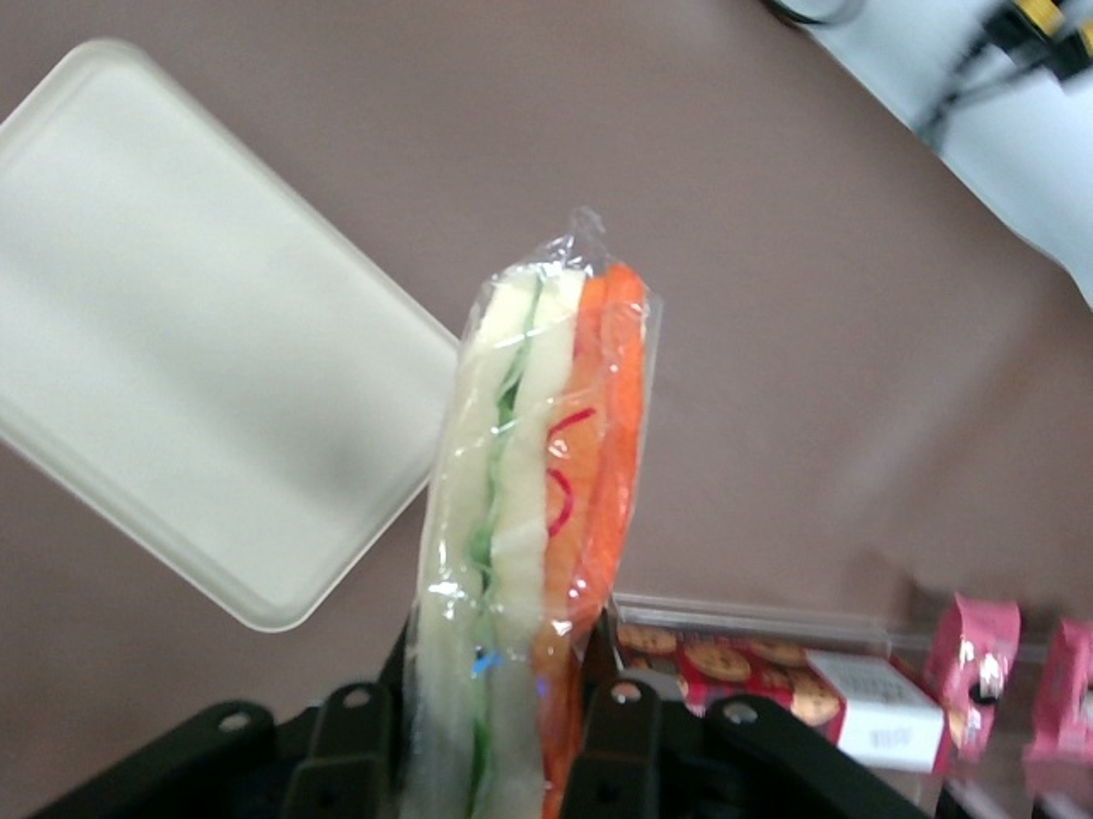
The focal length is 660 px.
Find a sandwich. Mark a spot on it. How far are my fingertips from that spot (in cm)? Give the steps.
Where the fingertips would meet: at (512, 636), depth ~ 15.5 cm
Sandwich: at (533, 512), depth ~ 12.6 cm
Forward = object depth - fingertip depth = 12.6 - 15.5 = -2.9 cm
Right of the fingertips ~ 0.6 cm
Down from the fingertips ~ -3.4 cm
Distance = sqrt(forward**2 + right**2 + down**2) = sqrt((-2.9)**2 + 0.6**2 + (-3.4)**2) = 4.5 cm
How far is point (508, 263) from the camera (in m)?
0.504
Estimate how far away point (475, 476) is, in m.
0.129
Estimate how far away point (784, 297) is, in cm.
53.2
